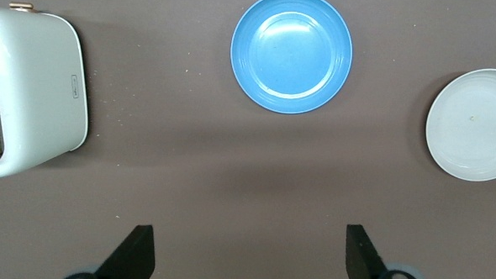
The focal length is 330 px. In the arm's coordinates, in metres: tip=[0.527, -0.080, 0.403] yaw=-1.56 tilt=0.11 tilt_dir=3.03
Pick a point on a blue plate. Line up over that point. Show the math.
Blue plate: pixel (290, 52)
Going straight down, the gripper lands at: (268, 99)
Error right in the image ≈ 0.038 m
Error up in the image ≈ 0.078 m
Image right, in the arm's axes = (cos(yaw), sin(yaw)) = (cos(-1.56), sin(-1.56)) = (0.011, -1.000)
Image up, in the arm's axes = (-sin(yaw), cos(yaw)) = (1.000, 0.011)
Move = error right × image right + error up × image up = 0.038 × (0.011, -1.000) + 0.078 × (1.000, 0.011) = (0.078, -0.037) m
Goal = tip + move = (0.527, -0.080) + (0.078, -0.037) = (0.605, -0.117) m
Length of the move = √(0.078² + (-0.037)²) = 0.086 m
Lined up already (within 0.02 m)? 0.086 ≥ 0.02, so no
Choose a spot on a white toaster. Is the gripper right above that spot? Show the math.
White toaster: pixel (44, 105)
Going straight down, the gripper lands at: (268, 99)
Error right in the image ≈ -0.309 m
Error up in the image ≈ 0.016 m
Image right, in the arm's axes = (cos(yaw), sin(yaw)) = (cos(-1.56), sin(-1.56)) = (0.011, -1.000)
Image up, in the arm's axes = (-sin(yaw), cos(yaw)) = (1.000, 0.011)
Move = error right × image right + error up × image up = -0.309 × (0.011, -1.000) + 0.016 × (1.000, 0.011) = (0.013, 0.309) m
Goal = tip + move = (0.527, -0.080) + (0.013, 0.309) = (0.540, 0.229) m
Length of the move = √(0.013² + 0.309²) = 0.309 m
Lined up (within 0.02 m)? 0.309 ≥ 0.02, so no
